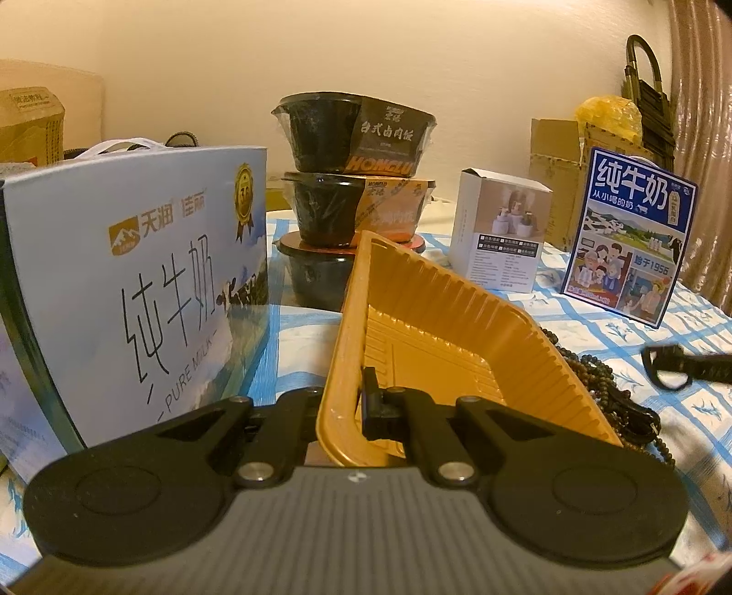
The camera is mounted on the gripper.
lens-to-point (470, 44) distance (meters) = 1.06
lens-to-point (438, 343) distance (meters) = 0.34
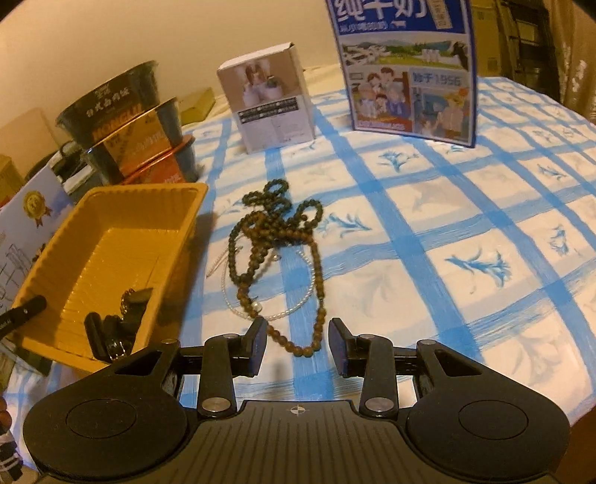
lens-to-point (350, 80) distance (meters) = 0.41
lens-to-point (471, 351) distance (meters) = 0.17
